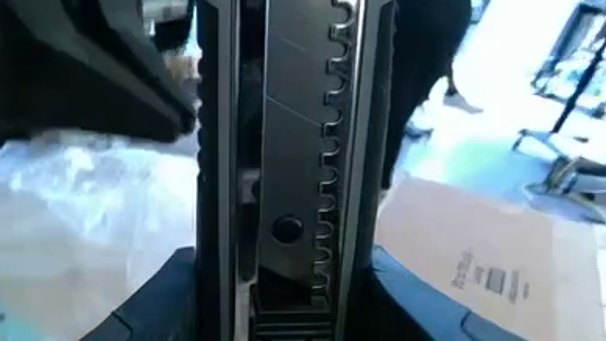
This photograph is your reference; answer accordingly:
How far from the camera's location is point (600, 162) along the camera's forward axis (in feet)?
10.881

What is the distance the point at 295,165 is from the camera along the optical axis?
0.278ft

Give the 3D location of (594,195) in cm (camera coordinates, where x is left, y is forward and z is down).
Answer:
(-170.2, 321.9, 15.2)

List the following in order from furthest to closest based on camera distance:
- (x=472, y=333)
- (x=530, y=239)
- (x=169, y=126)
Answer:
(x=530, y=239), (x=169, y=126), (x=472, y=333)

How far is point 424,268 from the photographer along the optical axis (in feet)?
0.987

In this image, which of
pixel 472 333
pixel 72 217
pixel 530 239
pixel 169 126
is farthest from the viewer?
pixel 72 217

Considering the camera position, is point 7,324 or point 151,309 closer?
point 151,309

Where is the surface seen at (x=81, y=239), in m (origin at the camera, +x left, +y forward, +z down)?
(0.226, 0.486, 0.070)

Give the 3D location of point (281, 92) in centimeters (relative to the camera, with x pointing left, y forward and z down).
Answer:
(0.4, 8.2, -1.2)

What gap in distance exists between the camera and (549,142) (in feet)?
11.613

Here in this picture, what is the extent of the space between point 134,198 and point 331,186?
1.715 feet

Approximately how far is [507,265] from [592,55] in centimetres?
390.4

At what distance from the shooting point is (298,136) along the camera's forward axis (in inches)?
3.30

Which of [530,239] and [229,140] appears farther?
[530,239]

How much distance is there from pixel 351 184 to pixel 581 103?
4300mm

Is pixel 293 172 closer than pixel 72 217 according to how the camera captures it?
Yes

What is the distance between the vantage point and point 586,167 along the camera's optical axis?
10.662 ft

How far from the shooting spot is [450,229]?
342 millimetres

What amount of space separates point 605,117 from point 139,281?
13.304 ft

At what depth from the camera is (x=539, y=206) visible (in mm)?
2954

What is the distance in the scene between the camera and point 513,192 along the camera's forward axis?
304.7 centimetres

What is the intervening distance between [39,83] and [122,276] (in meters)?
0.325

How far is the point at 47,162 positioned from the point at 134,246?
18.2cm
